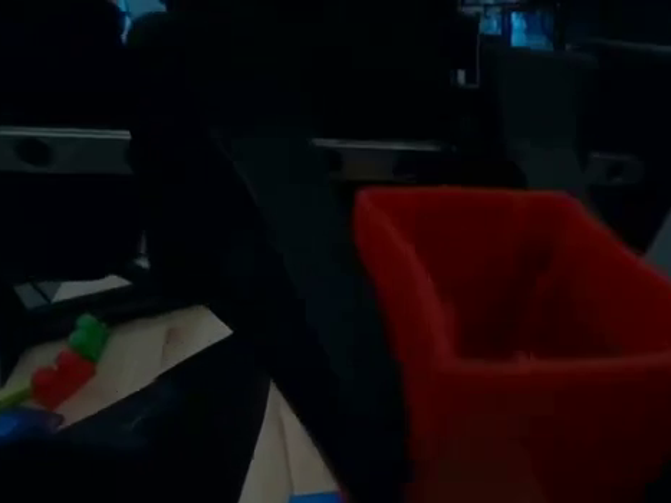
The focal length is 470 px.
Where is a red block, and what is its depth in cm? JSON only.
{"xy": [61, 380], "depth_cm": 54.1}
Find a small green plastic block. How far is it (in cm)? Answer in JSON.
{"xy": [89, 338], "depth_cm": 59.5}
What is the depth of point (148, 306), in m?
0.668
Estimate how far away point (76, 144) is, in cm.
9.6
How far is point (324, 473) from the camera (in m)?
0.416
